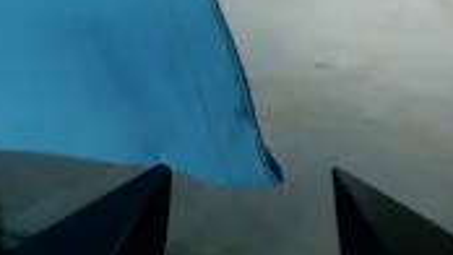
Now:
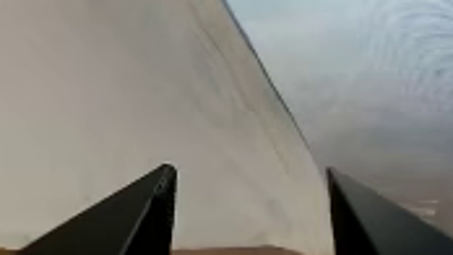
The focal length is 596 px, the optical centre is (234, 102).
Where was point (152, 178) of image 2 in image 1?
on the gripper
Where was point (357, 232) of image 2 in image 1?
on the gripper
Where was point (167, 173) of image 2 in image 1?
on the gripper
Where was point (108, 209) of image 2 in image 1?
on the gripper
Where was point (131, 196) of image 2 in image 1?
on the gripper
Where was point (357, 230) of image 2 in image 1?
on the gripper
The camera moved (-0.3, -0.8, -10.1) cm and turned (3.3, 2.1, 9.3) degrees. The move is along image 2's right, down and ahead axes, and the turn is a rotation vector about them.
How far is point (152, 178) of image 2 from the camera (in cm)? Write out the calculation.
Match in image 1: it moves with the camera, so can't triangulate
Estimated depth: about 15.4 cm
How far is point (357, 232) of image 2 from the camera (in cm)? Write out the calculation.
Match in image 1: it moves with the camera, so can't triangulate
Estimated depth: about 13.2 cm
